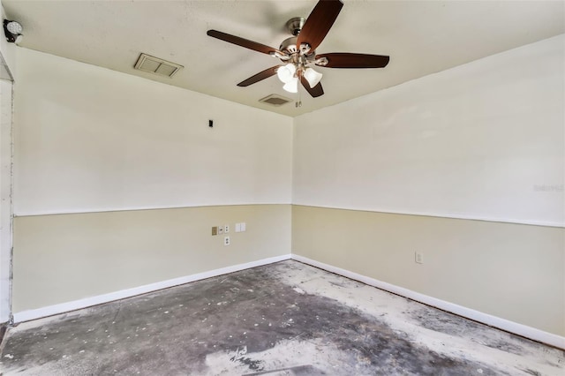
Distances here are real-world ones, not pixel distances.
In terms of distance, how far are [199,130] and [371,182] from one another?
2.43m

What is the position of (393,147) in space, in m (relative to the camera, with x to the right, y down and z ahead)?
(1.38, -0.50, 3.08)

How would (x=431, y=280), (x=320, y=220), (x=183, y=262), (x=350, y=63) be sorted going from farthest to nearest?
(x=320, y=220)
(x=183, y=262)
(x=431, y=280)
(x=350, y=63)

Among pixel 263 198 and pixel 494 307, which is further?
pixel 263 198

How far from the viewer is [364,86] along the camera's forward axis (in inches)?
121

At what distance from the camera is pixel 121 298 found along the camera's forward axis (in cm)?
276

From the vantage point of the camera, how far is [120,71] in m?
2.77

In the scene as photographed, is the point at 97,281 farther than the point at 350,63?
Yes

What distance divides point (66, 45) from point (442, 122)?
3770 millimetres

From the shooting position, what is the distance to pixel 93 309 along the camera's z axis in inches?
100.0

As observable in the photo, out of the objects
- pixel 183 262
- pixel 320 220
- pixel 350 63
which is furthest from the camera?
pixel 320 220

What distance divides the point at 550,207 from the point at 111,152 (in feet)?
13.9

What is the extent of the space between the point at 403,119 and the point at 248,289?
2821mm

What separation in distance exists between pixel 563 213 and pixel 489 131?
88 centimetres

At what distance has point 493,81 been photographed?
234 centimetres

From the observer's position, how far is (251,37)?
2.12 m

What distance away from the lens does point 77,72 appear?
2.54 metres

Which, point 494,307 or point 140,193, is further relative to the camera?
point 140,193

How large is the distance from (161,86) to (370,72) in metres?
2.48

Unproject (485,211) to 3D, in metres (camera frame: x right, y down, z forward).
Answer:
(1.95, 0.23, 2.38)

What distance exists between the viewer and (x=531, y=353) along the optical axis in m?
1.93

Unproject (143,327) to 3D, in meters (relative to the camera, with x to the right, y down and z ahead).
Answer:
(-1.25, 1.26, 2.23)

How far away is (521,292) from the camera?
2182mm
